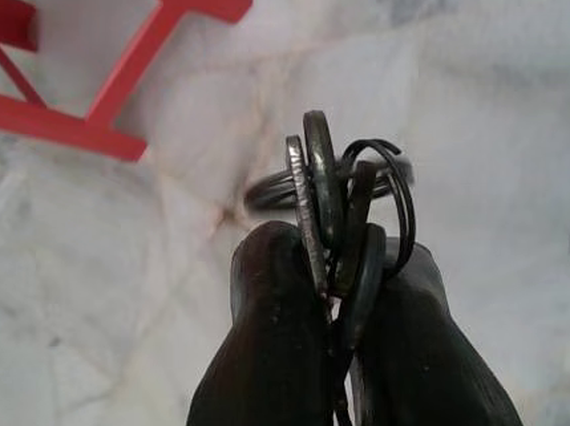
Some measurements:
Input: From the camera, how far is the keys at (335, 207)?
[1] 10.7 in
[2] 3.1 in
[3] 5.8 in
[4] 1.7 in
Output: [2]
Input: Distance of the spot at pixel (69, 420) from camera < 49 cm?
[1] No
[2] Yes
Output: [1]
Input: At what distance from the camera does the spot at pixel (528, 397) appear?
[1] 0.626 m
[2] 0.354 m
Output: [1]
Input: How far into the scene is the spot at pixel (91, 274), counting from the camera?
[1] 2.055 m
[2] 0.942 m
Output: [2]
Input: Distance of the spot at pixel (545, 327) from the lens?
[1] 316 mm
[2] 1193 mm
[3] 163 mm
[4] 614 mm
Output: [4]
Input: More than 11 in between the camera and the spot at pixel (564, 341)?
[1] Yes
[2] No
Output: [1]
